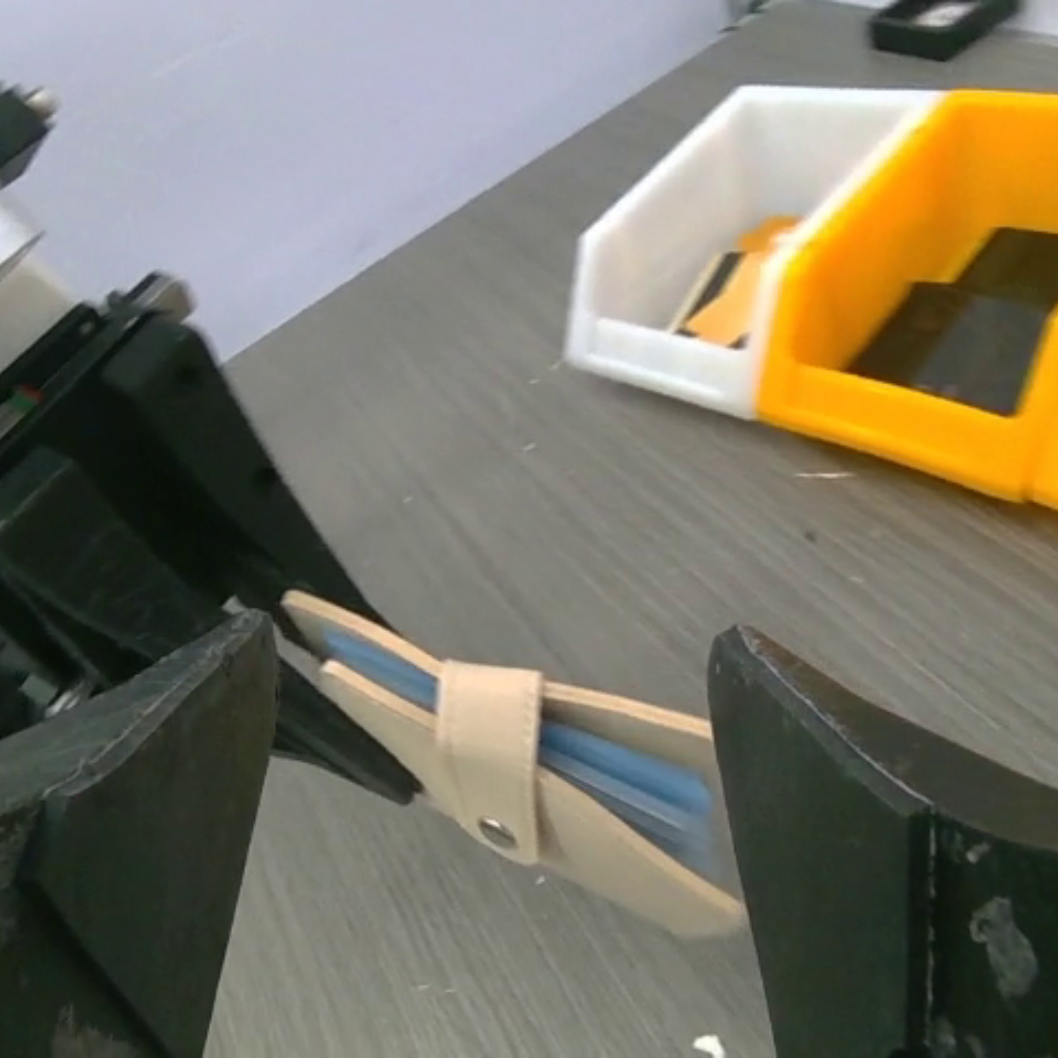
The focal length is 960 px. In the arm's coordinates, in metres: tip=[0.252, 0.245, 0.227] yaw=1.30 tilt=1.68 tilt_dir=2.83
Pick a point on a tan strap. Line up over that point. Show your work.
Tan strap: at (488, 706)
Going straight down, the gripper lands at: (624, 866)
Offset right in the picture ≈ -0.017 m
Offset up in the picture ≈ 0.021 m
Picture right, in the arm's axes = (cos(yaw), sin(yaw)) = (cos(1.30), sin(1.30)) = (0.267, 0.964)
Picture up, in the arm's axes = (-sin(yaw), cos(yaw)) = (-0.964, 0.267)
Move = offset right × picture right + offset up × picture up = -0.017 × (0.267, 0.964) + 0.021 × (-0.964, 0.267) = (-0.025, -0.011) m
Goal = tip + move = (0.252, 0.245) + (-0.025, -0.011) = (0.227, 0.234) m
Distance to move = √((-0.025)² + (-0.011)²) = 0.027 m
Lined up before moving (within 0.02 m)? 0.027 ≥ 0.02, so no
